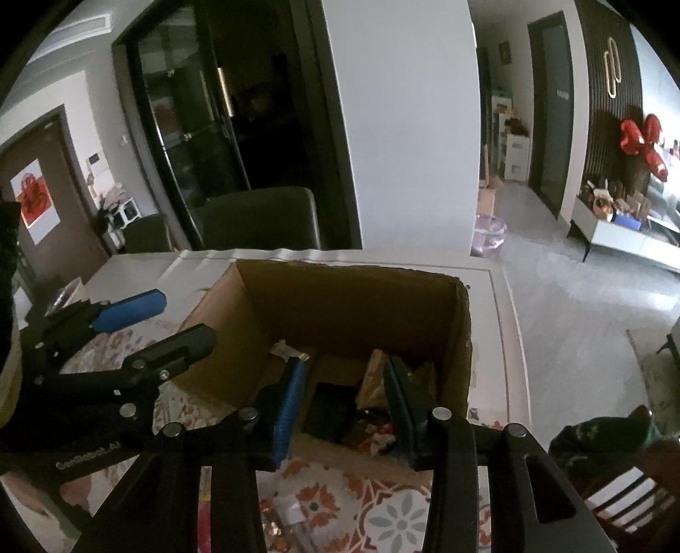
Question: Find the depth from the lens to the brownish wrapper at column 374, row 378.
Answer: 25.6 cm

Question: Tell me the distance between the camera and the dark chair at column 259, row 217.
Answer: 60.0 cm

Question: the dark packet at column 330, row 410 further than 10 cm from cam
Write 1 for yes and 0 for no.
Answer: 1

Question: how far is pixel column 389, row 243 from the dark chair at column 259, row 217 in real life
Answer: 91.5 cm

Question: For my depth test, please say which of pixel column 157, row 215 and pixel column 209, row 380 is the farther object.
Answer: pixel column 157, row 215

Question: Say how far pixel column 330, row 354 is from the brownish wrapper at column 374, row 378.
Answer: 9.3 cm

